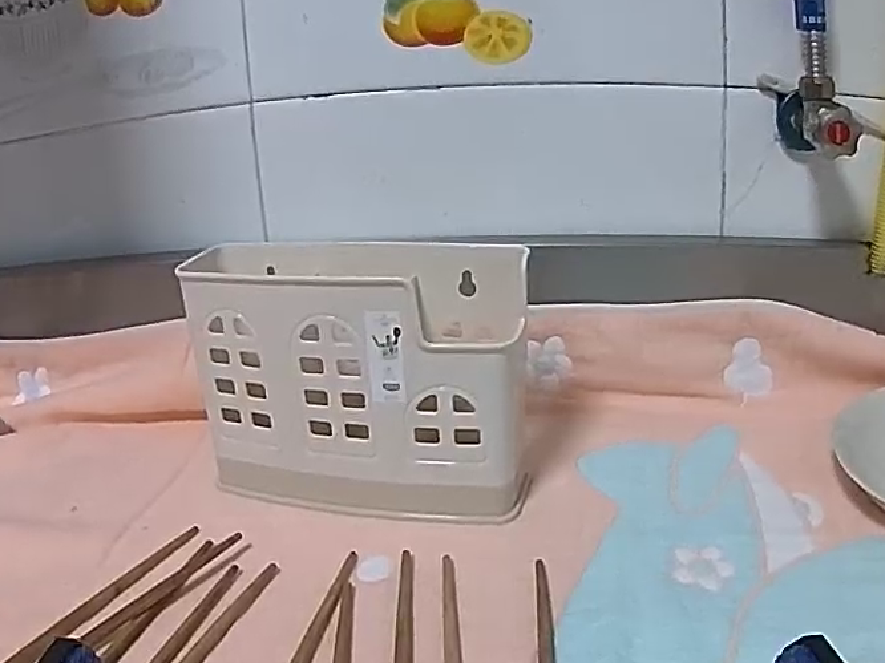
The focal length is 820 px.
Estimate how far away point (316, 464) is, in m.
0.469
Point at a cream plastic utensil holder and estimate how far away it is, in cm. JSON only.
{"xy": [363, 372], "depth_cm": 43.3}
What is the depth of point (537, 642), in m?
0.371
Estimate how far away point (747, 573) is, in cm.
39.8
